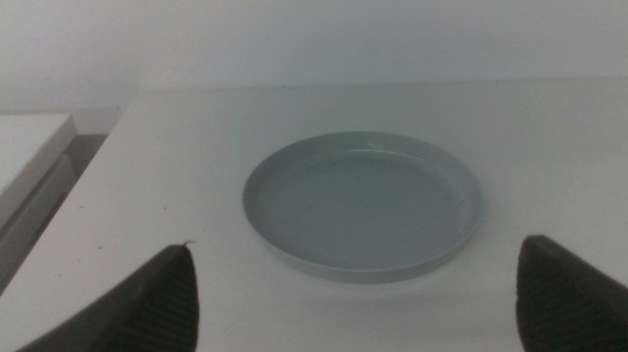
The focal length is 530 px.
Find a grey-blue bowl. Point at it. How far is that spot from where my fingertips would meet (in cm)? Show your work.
Where the fingertips would meet: at (357, 281), depth ≈ 11.9 cm
Grey-blue bowl: at (362, 205), depth ≈ 41.9 cm
Forward = object depth − fingertip depth = 41.9 − 11.9 = 30.0 cm
Right of the fingertips ≈ 1.3 cm
Down from the fingertips ≈ 1.7 cm
Straight-line distance = √(forward² + right² + down²) = √(30.0² + 1.3² + 1.7²) = 30.1 cm
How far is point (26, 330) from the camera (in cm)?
31.9
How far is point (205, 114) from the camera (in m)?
0.572
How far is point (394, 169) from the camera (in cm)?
46.5
